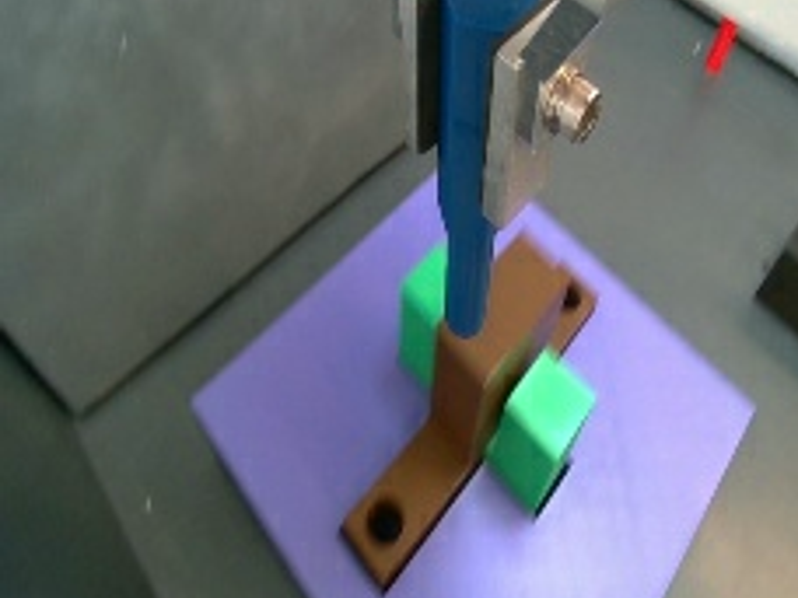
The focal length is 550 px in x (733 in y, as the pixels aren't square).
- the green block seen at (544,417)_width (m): 0.032
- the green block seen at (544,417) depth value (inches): 9.8
